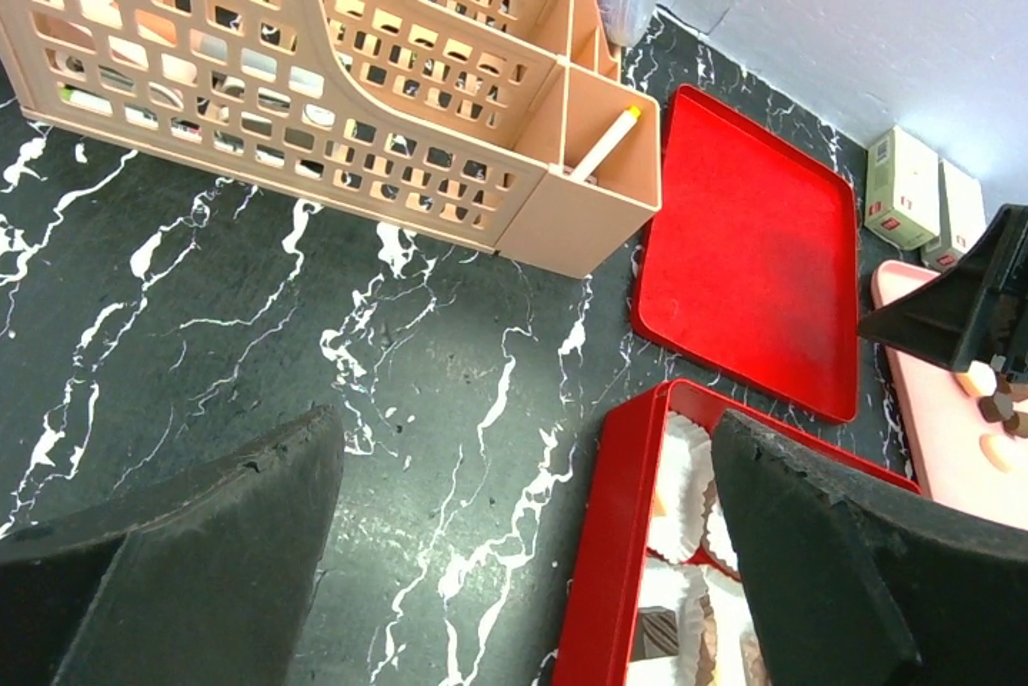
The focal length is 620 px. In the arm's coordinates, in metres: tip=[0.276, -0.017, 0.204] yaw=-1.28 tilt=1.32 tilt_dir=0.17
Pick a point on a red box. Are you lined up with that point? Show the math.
Red box: at (598, 620)
Going straight down, the gripper lands at: (374, 526)
Offset right in the image ≈ 0.107 m
Offset up in the image ≈ -0.044 m
Image right, in the arm's axes = (cos(yaw), sin(yaw)) = (cos(-1.28), sin(-1.28)) = (0.287, -0.958)
Image up, in the arm's axes = (-sin(yaw), cos(yaw)) = (0.958, 0.287)
Move = offset right * image right + offset up * image up = 0.107 * (0.287, -0.958) + (-0.044) * (0.958, 0.287) = (-0.011, -0.115) m
Target = tip + move = (0.276, -0.017) + (-0.011, -0.115) = (0.265, -0.132) m
Length of the move = sqrt((-0.011)^2 + (-0.115)^2) = 0.116 m
Lined up (within 0.02 m)? 0.116 >= 0.02, so no
